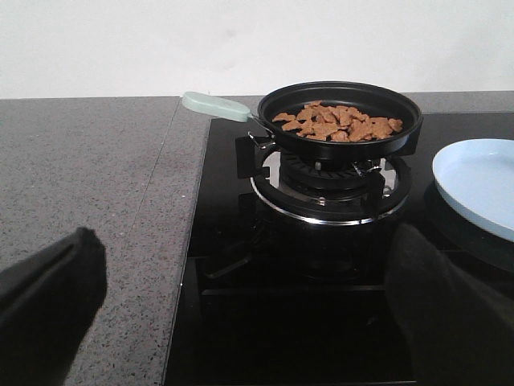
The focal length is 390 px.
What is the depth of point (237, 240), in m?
0.371
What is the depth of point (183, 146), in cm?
53.2
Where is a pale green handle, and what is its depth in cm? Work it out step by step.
Pixel: (204, 104)
Opposite edges: (183, 98), (251, 114)
Apparent size = √((251 - 183)² + (114 - 98)²) = 70 px
True size ≈ 6.5 cm
Distance from the camera = focal length · true size / apparent size = 390 · 6.5 / 70 = 36.2 cm
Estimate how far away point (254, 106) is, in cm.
64.7
